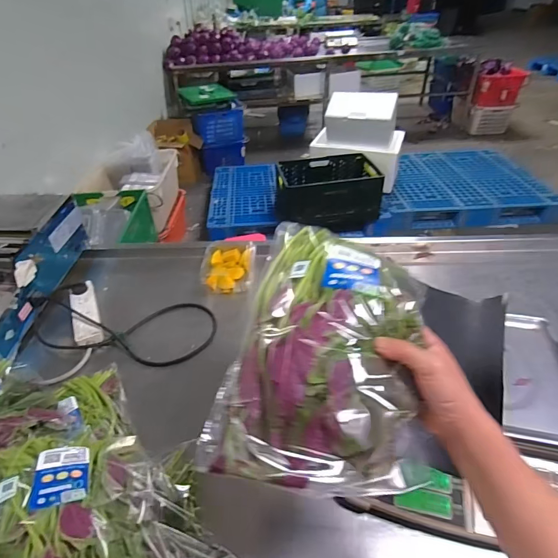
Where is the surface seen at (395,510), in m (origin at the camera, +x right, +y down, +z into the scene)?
(0.157, 0.314, 0.546)

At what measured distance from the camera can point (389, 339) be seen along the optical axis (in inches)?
15.35

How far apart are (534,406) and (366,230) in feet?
6.114

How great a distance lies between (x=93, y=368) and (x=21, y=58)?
1458 mm

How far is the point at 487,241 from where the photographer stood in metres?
1.037

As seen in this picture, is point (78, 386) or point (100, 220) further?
point (100, 220)

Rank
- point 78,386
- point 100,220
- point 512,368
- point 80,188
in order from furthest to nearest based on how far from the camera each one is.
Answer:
point 80,188 → point 100,220 → point 78,386 → point 512,368

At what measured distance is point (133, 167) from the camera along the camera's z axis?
7.101 feet

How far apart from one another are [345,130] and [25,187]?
186.0 centimetres

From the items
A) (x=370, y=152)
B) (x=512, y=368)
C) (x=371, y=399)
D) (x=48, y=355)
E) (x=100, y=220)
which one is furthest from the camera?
(x=370, y=152)

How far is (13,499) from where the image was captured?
0.422 m

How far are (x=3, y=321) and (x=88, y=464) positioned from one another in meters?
0.440

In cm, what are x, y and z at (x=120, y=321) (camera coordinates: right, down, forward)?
(-40.9, 10.7, 94.2)

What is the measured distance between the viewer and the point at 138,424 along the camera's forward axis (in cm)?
71.6

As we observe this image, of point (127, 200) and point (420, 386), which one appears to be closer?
point (420, 386)

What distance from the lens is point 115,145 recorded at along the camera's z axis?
2.050m

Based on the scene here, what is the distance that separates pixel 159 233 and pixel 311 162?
3.641 ft

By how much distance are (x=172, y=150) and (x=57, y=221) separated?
4.771 ft

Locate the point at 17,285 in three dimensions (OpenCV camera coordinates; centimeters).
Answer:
(-57.2, 1.3, 78.2)

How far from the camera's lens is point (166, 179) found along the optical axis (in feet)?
6.734

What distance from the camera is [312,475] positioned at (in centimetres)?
34.3

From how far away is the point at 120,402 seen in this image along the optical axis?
693 millimetres

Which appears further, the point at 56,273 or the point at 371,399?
the point at 56,273
